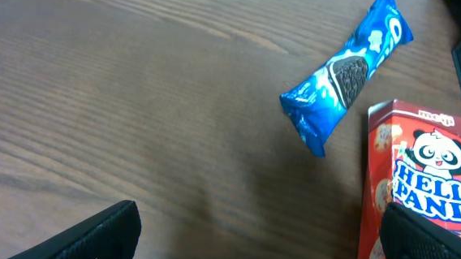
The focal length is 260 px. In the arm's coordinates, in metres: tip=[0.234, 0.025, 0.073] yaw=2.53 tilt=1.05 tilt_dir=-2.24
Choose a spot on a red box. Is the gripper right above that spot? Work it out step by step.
Red box: pixel (427, 180)
Where the gripper would land: (242, 251)
Gap right in the image ≈ 0.105 m
Gap up in the image ≈ 0.033 m
Image right, in the arm's axes = (cos(yaw), sin(yaw)) = (cos(2.53), sin(2.53)) = (-0.819, 0.574)
Image up, in the arm's axes = (-sin(yaw), cos(yaw)) = (-0.574, -0.819)
Move = gap right × image right + gap up × image up = 0.105 × (-0.819, 0.574) + 0.033 × (-0.574, -0.819) = (-0.105, 0.033) m
Target = tip + move = (0.234, 0.025) + (-0.105, 0.033) = (0.129, 0.058) m
Distance to move = √((-0.105)² + 0.033²) = 0.110 m
Lined up (within 0.02 m)? 0.110 ≥ 0.02, so no
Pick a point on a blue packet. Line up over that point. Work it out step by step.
Blue packet: pixel (346, 70)
Where the gripper would land: (242, 251)
Gap right in the image ≈ 0.071 m
Gap up in the image ≈ 0.120 m
Image right, in the arm's axes = (cos(yaw), sin(yaw)) = (cos(2.53), sin(2.53)) = (-0.819, 0.574)
Image up, in the arm's axes = (-sin(yaw), cos(yaw)) = (-0.574, -0.819)
Move = gap right × image right + gap up × image up = 0.071 × (-0.819, 0.574) + 0.120 × (-0.574, -0.819) = (-0.127, -0.058) m
Target = tip + move = (0.234, 0.025) + (-0.127, -0.058) = (0.107, -0.033) m
Distance to move = √((-0.127)² + (-0.058)²) = 0.140 m
Lined up before moving (within 0.02 m)? 0.140 ≥ 0.02, so no
